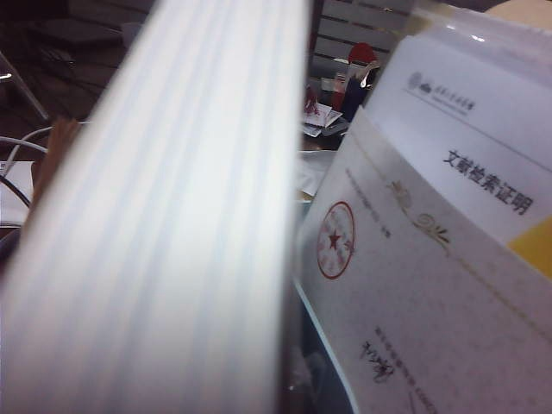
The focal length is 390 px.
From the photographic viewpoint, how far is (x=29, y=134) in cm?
74.9

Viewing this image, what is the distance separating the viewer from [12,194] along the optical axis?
1.882 ft
